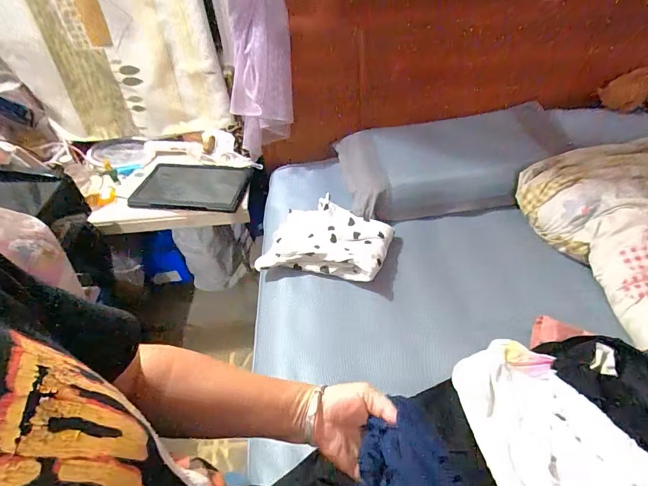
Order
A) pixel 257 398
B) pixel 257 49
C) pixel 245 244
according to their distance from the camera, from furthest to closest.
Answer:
pixel 245 244
pixel 257 49
pixel 257 398

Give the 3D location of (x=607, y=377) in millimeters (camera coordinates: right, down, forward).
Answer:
(485, 231, 630)

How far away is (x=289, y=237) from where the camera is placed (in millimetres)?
949

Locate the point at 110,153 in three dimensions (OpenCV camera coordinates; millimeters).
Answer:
(-740, -311, 1276)

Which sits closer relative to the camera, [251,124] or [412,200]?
[412,200]

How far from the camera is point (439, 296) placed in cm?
87.5

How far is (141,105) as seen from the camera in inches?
49.22

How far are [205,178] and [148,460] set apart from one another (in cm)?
126.6

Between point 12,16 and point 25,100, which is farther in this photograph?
point 25,100

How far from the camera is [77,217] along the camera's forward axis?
40.60 inches

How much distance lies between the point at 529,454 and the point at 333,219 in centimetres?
62.4

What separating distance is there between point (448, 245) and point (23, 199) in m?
1.133

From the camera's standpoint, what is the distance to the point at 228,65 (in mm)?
1208

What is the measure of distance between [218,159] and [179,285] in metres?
0.520

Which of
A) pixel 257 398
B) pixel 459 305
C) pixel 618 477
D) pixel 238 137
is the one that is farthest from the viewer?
pixel 238 137

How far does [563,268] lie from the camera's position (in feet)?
2.841

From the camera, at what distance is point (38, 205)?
98.2cm

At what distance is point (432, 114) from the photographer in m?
1.206

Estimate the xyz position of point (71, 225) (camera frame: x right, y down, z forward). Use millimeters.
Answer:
(-719, -50, 1046)

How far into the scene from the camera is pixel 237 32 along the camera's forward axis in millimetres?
1106

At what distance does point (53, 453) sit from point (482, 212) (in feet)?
3.407

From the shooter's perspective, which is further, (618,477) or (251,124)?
(251,124)

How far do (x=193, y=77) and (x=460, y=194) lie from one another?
0.950 metres
